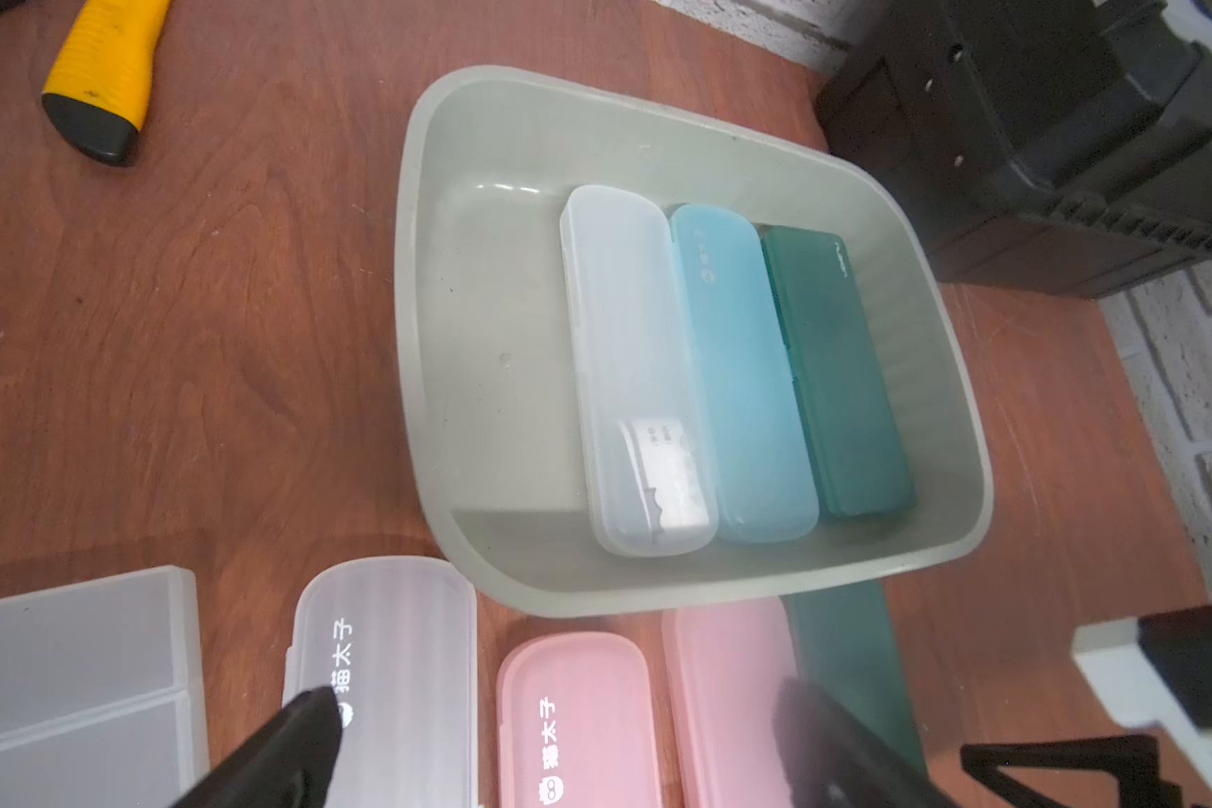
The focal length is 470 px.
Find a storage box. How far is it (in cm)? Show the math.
Position in the image: (513, 135)
Edges: (658, 106), (715, 600)
Span in the image = sqrt((715 - 658)^2 + (600 - 106)^2) = 497 px
Real span: about 25.7 cm
Distance from the camera = focal length * real span / span in the image = 470 * 25.7 / 497 = 24.3 cm
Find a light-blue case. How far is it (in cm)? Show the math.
Position in the image: (761, 469)
Edges: (720, 208), (772, 542)
Span in the image = sqrt((772 - 720)^2 + (542 - 208)^2) = 338 px
Real span: about 21.4 cm
Distance from the camera = focal length * real span / span in the image = 470 * 21.4 / 338 = 29.8 cm
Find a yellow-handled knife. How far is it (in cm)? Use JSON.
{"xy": [96, 92], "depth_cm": 21.8}
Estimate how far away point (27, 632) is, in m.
0.16
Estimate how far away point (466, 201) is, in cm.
28.0
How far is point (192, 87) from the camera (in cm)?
25.2
